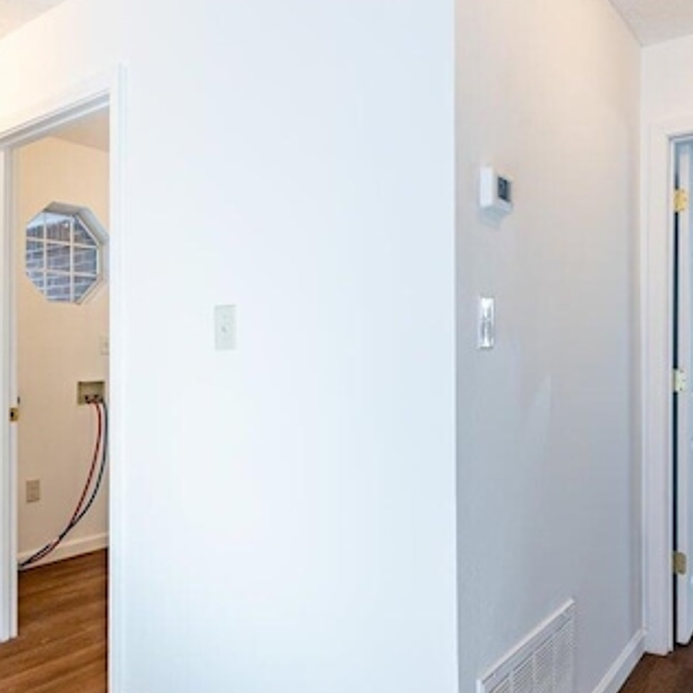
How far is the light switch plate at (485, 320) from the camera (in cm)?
157.5
